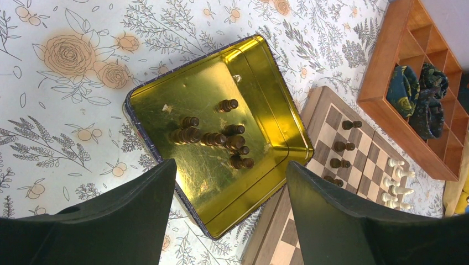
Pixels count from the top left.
My fingers vs the gold tray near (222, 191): how far apart, left to right? [cm] Format: JSON Use signs: + is right. Answer: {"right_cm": -1.5}
Checking: how far is the floral cloth near (85, 47) from my camera right now? [cm] Format: JSON Answer: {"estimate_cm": 23.1}
Relative to the gripper, how far over to the left or right is the small dark brown wooden chessman near (347, 124)? [cm] Format: JSON Positive means right. Answer: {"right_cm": 17.8}
Is the floral cloth near (85, 47) leftwards compared to the claw? Format: JSON Answer: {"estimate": true}
left or right of the gripper, the board near (326, 111)? Format: JSON Answer: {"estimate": "right"}
How far must the jaws travel forward to reach the level of the board near (326, 111)? [cm] Format: JSON Answer: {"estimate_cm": 17.9}
